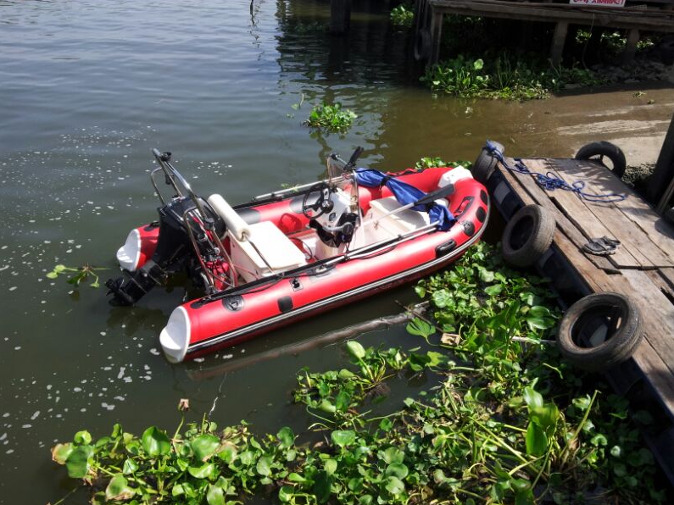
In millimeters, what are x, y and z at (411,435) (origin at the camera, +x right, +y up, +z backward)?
(584, -1430, -4200)

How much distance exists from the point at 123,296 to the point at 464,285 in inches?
139

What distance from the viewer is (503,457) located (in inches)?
153

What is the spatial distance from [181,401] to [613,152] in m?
6.19

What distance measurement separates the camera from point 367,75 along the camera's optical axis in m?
13.4

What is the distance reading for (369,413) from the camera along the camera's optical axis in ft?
14.7

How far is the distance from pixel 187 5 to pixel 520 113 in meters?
14.9

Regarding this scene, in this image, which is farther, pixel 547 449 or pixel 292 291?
pixel 292 291

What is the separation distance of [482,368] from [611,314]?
1154 millimetres

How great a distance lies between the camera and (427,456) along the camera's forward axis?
382 centimetres

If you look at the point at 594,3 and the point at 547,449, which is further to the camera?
the point at 594,3

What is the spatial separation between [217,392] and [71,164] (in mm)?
5586

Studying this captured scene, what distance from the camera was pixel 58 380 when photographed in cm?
483

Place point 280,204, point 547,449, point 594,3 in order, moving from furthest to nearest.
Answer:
point 594,3, point 280,204, point 547,449

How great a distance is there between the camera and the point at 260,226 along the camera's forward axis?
5734 millimetres

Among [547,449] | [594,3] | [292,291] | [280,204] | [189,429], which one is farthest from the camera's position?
[594,3]

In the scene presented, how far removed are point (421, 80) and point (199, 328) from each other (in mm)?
9651

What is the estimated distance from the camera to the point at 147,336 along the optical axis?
535cm

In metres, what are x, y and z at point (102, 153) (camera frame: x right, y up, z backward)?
(-3.90, 1.64, -8.90)

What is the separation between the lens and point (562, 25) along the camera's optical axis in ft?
38.4

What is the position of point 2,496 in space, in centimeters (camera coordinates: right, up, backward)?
(-242, -176, -387)

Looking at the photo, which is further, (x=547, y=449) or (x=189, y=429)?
(x=189, y=429)

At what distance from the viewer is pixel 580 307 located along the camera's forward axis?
467 centimetres
